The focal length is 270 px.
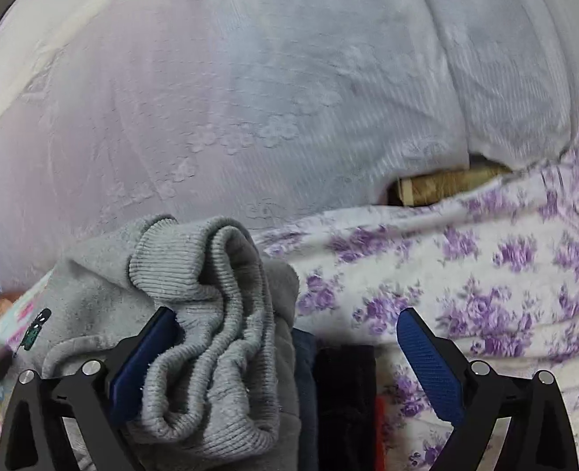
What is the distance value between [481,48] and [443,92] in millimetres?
95

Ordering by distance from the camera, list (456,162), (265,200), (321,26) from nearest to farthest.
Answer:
(321,26), (456,162), (265,200)

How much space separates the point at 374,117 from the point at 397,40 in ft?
0.33

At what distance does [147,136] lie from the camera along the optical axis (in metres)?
0.35

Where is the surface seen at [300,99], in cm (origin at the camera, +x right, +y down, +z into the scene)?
(1.2, -15.7, 28.6)

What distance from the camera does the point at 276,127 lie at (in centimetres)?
30.9

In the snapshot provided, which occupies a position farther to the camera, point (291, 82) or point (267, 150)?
point (267, 150)

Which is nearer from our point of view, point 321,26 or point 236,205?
point 321,26

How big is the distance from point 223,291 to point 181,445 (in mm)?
61

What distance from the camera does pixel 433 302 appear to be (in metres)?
0.23

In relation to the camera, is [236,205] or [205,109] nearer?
[205,109]

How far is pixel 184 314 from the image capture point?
97 millimetres

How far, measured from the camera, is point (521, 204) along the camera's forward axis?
24.4 cm

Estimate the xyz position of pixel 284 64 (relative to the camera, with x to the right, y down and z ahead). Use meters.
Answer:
(-0.006, -0.198, 0.271)

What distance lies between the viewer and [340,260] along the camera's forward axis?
305 mm

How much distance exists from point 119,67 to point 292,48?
0.929 feet

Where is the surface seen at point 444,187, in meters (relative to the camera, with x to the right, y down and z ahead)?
(0.196, -0.061, 0.300)

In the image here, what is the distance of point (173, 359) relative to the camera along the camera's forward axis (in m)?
0.08

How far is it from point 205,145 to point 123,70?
20.2 cm

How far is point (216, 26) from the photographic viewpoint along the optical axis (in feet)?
0.87

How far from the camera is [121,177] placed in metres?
0.39

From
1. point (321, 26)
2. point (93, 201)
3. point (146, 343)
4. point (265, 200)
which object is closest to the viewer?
point (146, 343)

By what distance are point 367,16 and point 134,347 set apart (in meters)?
0.35
